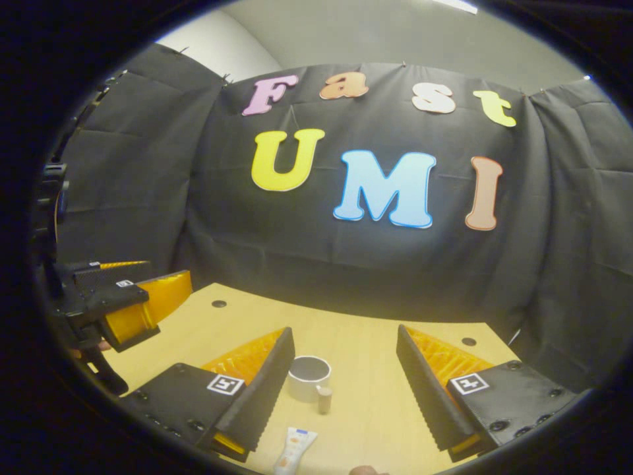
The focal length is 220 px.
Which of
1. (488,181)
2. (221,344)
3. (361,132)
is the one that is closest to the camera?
(221,344)

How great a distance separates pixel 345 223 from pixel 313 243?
149mm

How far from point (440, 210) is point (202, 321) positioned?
874mm

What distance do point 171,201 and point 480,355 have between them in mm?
1409

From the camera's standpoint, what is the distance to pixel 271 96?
880 mm

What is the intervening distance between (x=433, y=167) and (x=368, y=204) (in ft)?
0.97

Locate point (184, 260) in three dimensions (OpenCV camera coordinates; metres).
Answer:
(-0.749, 0.138, 1.009)

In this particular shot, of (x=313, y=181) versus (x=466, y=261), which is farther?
(x=313, y=181)

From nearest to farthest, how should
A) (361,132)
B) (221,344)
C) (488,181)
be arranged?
(221,344), (488,181), (361,132)

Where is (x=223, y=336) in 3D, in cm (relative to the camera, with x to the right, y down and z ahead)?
(-26.1, 29.0, 46.8)

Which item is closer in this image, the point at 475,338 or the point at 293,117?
the point at 475,338

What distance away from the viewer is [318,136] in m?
0.80

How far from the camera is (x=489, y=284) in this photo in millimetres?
577

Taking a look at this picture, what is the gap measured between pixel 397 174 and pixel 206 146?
1.00 m

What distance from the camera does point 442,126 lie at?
2.047 feet

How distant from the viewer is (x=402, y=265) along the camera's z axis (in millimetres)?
695

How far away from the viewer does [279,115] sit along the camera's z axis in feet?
2.81

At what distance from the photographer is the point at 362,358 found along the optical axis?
1.438 ft

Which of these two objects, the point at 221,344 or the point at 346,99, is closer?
the point at 221,344

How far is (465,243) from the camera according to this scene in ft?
2.00

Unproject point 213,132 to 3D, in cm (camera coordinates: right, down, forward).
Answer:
(-60.4, -65.7, 94.0)

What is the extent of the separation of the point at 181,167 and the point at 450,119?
1.28 m

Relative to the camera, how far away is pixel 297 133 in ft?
2.71
